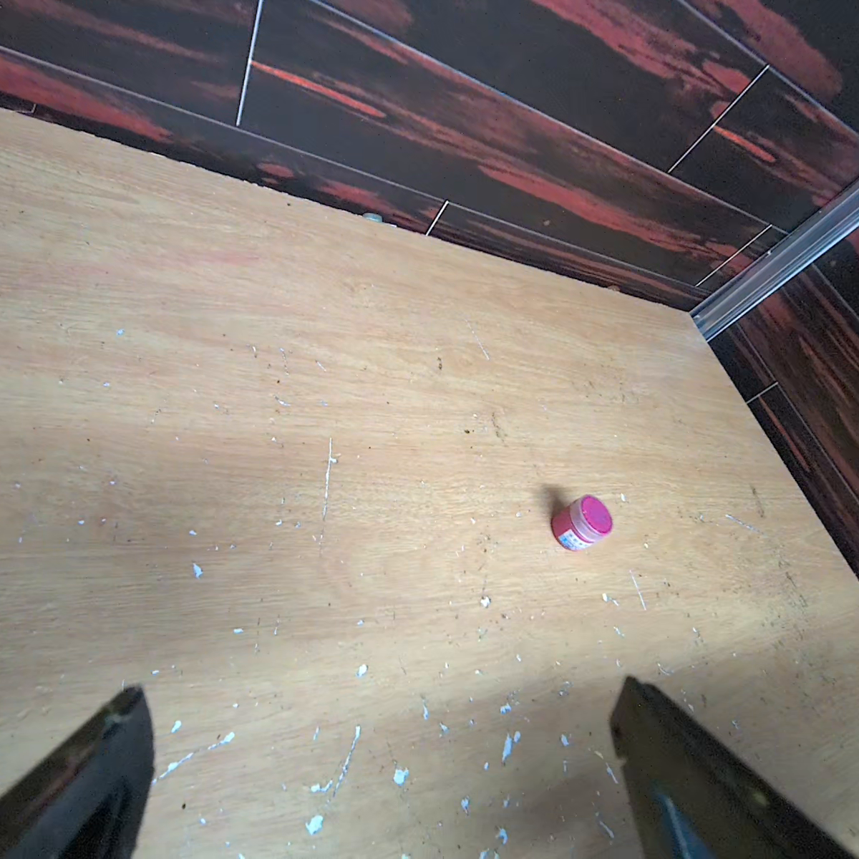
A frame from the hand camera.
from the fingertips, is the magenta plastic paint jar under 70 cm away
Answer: Yes
